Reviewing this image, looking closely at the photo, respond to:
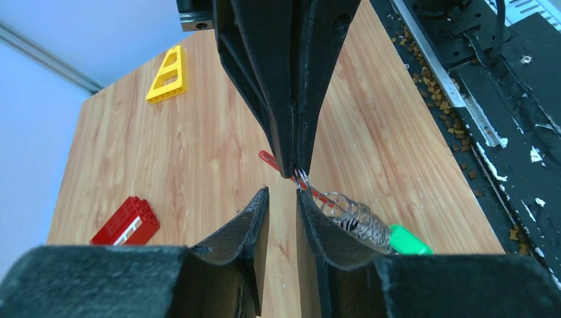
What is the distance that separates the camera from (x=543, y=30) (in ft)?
0.973

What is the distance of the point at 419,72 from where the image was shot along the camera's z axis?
0.366 metres

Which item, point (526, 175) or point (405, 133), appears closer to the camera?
point (526, 175)

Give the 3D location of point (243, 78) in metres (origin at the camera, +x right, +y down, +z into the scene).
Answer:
(-0.023, -0.046, 0.157)

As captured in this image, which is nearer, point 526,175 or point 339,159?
point 526,175

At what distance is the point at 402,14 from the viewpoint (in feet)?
1.289

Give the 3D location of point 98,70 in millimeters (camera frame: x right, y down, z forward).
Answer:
(-486, -236, 735)

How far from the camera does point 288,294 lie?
308 millimetres

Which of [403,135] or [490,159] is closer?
[490,159]

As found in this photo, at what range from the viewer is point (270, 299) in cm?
31.5

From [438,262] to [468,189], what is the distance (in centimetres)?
28.6

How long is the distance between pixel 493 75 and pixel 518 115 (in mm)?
55

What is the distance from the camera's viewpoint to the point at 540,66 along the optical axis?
284mm

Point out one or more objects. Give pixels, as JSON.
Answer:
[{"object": "ring", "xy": [301, 177]}]

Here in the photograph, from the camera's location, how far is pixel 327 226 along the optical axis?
9.5 centimetres

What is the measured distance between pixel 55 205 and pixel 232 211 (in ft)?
1.524

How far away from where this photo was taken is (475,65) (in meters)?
0.318

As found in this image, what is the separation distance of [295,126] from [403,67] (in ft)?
0.937
